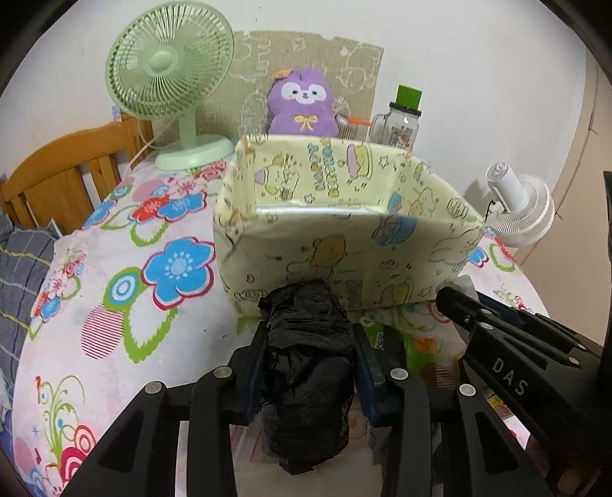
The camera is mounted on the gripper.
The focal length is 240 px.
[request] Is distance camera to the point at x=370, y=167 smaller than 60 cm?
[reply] yes
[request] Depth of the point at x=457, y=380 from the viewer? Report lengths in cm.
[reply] about 14.8 cm
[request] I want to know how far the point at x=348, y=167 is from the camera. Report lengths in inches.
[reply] about 10.0 in
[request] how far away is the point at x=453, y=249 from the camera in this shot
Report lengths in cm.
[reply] about 15.3 cm
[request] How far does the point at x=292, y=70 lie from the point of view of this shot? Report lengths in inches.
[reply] about 16.3 in
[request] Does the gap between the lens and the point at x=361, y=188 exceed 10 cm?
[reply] yes
